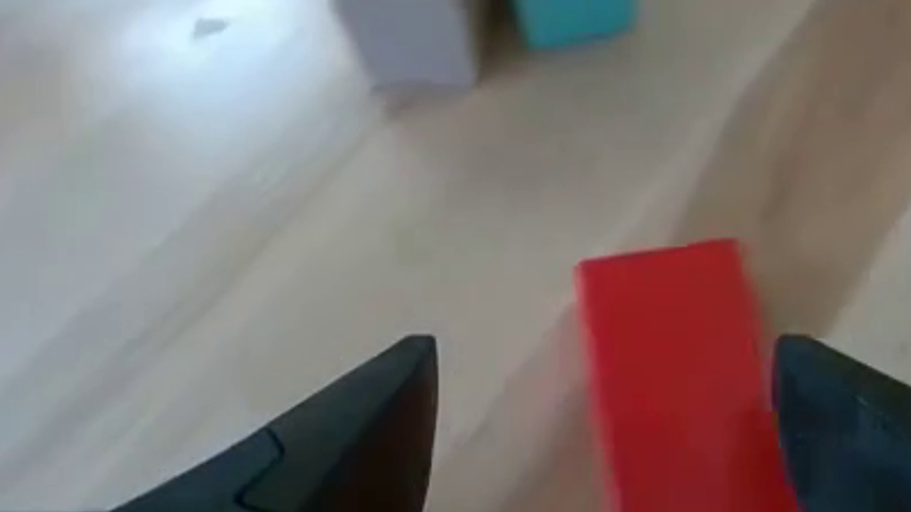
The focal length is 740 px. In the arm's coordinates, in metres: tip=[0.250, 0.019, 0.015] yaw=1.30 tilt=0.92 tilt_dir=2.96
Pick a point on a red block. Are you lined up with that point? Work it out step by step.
Red block: at (697, 426)
Going straight down, the gripper lands at: (617, 409)
Gap right in the picture: about 0.012 m
Gap up in the picture: about -0.004 m
Picture right, in the arm's axes = (cos(yaw), sin(yaw)) = (cos(1.30), sin(1.30)) = (0.267, 0.964)
Picture up, in the arm's axes = (-sin(yaw), cos(yaw)) = (-0.964, 0.267)
Move = gap right * picture right + gap up * picture up = 0.012 * (0.267, 0.964) + (-0.004) * (-0.964, 0.267) = (0.007, 0.011) m
New position = tip + move = (0.250, 0.019) + (0.007, 0.011) = (0.257, 0.030) m
Length of the move = sqrt(0.007^2 + 0.011^2) = 0.013 m
Lined up (within 0.02 m)? 0.013 < 0.02, so yes
